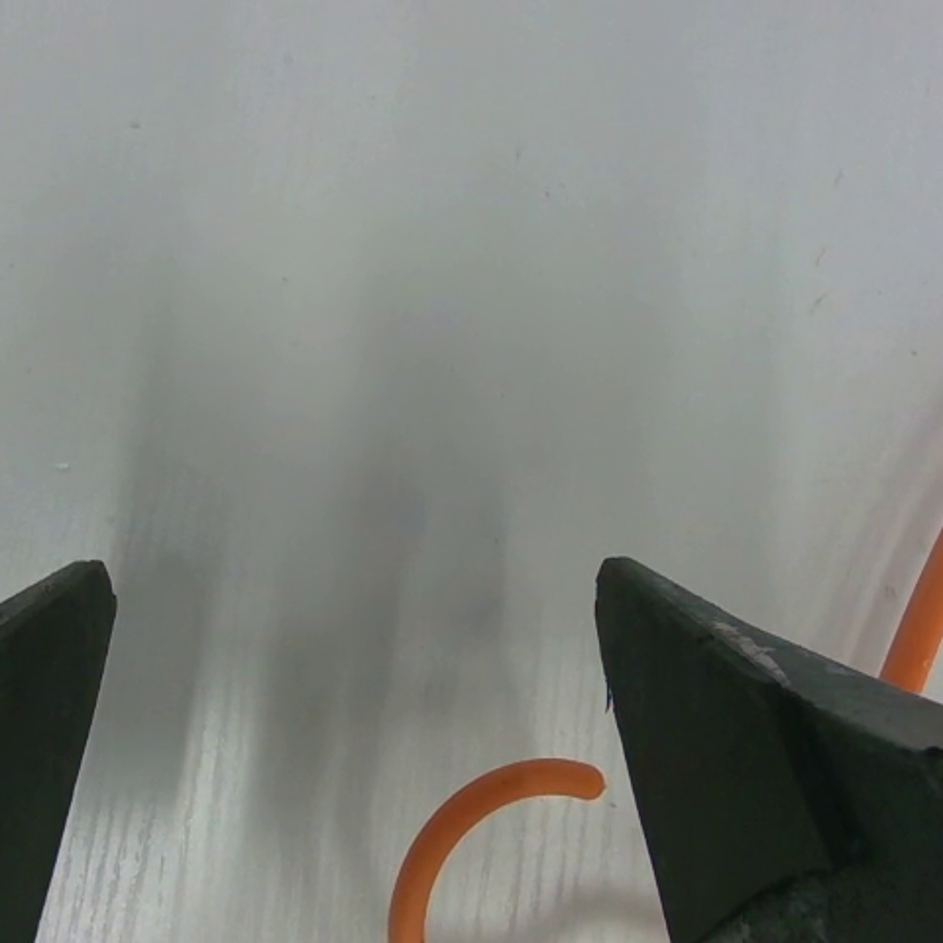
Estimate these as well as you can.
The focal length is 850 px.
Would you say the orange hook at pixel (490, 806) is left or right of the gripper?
right
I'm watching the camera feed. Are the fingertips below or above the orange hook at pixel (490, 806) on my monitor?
above
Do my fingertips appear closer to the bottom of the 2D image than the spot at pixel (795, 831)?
no
